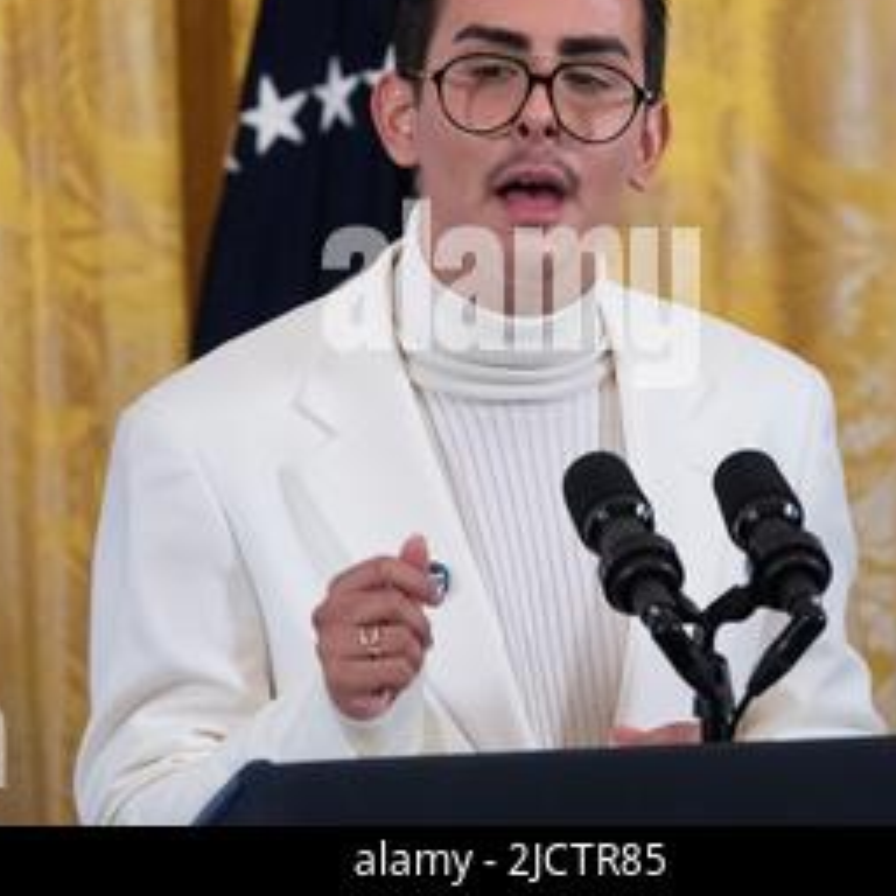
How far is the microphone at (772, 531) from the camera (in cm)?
623.0
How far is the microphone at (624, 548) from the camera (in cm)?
622.5
